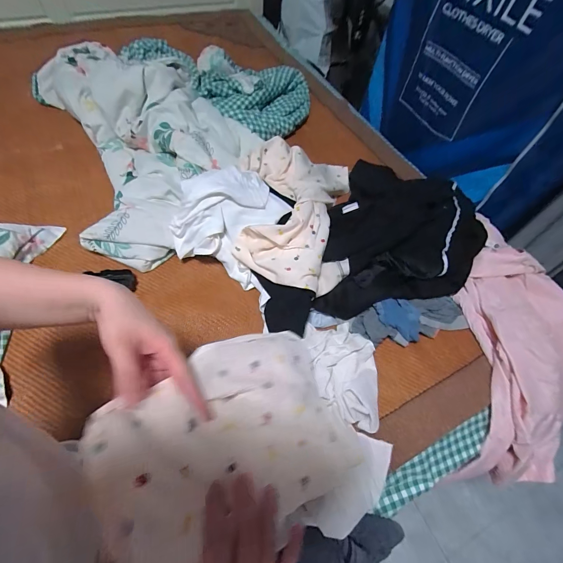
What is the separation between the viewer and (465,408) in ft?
1.912

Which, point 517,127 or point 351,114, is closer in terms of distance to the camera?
point 517,127

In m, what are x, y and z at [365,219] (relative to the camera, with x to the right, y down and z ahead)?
(0.190, -0.139, 0.690)

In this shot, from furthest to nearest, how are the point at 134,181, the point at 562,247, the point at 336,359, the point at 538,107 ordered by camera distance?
the point at 562,247, the point at 538,107, the point at 134,181, the point at 336,359

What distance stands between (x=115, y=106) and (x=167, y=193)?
0.364 m

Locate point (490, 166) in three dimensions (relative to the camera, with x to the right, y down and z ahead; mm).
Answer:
(701, -385, 1027)

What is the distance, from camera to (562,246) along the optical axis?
1119mm

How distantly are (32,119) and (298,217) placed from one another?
39.82 inches

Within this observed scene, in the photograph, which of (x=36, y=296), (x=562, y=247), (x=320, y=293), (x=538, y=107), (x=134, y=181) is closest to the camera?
(x=36, y=296)

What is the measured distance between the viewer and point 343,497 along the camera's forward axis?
46.5 centimetres

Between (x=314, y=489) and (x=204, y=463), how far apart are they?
14.6 cm

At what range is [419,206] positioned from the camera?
2.368 feet

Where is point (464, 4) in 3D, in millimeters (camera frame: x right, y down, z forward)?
(547, -830, 915)

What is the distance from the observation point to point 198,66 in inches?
40.91

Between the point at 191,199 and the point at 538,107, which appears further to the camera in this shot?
the point at 538,107

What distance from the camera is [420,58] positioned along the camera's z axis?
1.070 m

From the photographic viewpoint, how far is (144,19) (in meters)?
1.371

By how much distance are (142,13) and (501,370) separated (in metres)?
1.868

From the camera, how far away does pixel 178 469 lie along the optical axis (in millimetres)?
287

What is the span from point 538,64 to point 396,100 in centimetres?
46.2

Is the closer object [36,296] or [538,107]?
[36,296]

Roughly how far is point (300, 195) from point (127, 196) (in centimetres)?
43.6

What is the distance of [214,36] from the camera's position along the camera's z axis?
1409 millimetres
